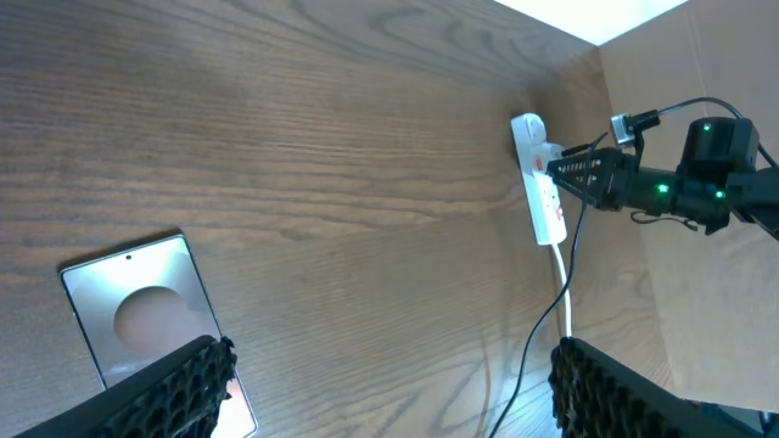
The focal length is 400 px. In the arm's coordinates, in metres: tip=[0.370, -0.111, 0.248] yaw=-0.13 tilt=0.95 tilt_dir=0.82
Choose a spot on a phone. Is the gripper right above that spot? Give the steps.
Phone: pixel (134, 290)
Going straight down, the gripper lands at: (169, 335)
Gap right in the image ≈ -0.027 m
Gap up in the image ≈ 0.031 m
Image right, in the arm's axes = (cos(yaw), sin(yaw)) = (cos(-0.13), sin(-0.13)) = (0.992, -0.130)
Image up, in the arm's axes = (-sin(yaw), cos(yaw)) = (0.130, 0.992)
Move = gap right × image right + gap up × image up = -0.027 × (0.992, -0.130) + 0.031 × (0.130, 0.992) = (-0.023, 0.034) m
Goal = tip + move = (0.370, -0.111) + (-0.023, 0.034) = (0.347, -0.077) m
Distance to move = √((-0.023)² + 0.034²) = 0.041 m
Lined up (within 0.02 m)? 0.041 ≥ 0.02, so no
